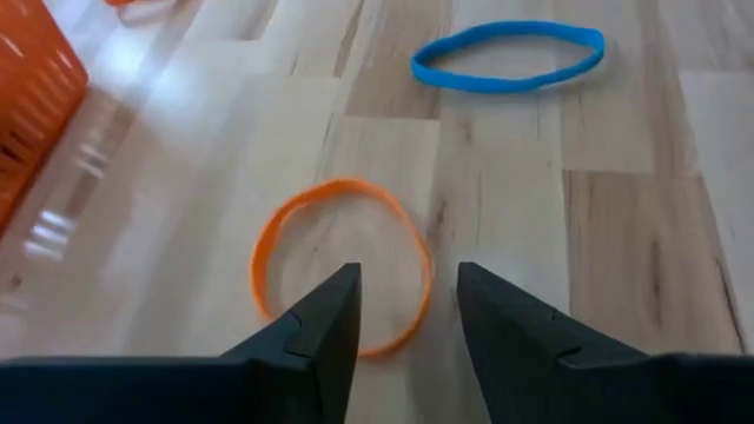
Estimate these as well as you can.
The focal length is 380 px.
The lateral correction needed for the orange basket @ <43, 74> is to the left.
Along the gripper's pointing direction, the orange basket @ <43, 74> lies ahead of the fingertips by 6.9 cm.
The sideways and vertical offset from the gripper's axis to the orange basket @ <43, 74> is 14.9 cm left and 5.7 cm up.
